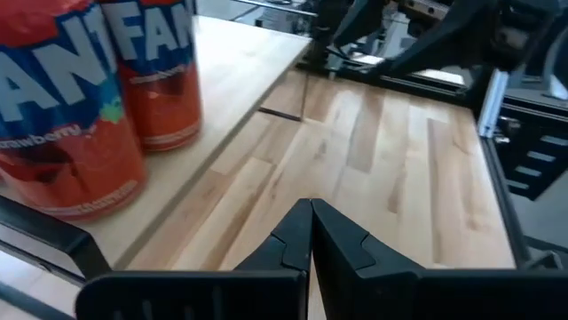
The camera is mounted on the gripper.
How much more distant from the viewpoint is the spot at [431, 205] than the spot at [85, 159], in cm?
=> 26.1 centimeters
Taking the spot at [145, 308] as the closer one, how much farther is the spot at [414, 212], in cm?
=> 34.7 centimeters
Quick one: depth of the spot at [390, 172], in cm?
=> 44.0 centimeters
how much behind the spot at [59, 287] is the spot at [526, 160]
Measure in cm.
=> 36.5 centimeters
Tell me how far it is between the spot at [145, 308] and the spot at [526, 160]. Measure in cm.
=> 81.5 centimeters
